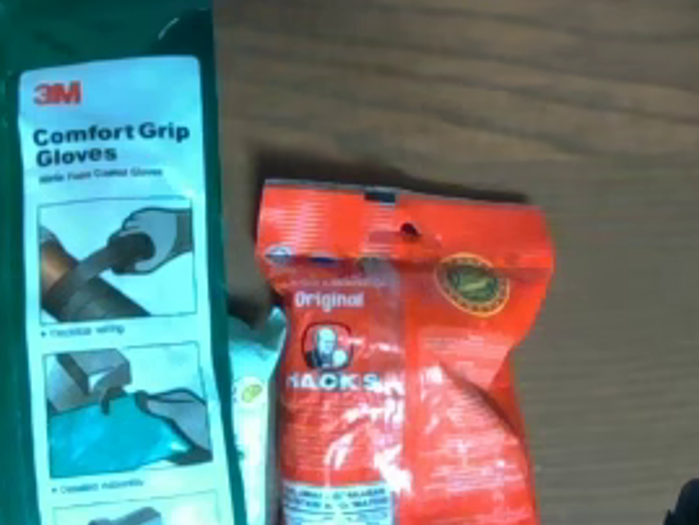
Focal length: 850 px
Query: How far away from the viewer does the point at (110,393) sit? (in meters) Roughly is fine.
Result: about 0.26 m
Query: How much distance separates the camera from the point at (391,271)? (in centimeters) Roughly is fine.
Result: about 30 cm
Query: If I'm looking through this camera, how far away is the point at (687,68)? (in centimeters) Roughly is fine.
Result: about 37 cm
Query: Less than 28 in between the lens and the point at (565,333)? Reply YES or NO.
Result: YES
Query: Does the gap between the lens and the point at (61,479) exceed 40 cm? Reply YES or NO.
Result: NO
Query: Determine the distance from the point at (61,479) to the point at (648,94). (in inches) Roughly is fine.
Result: about 11 in
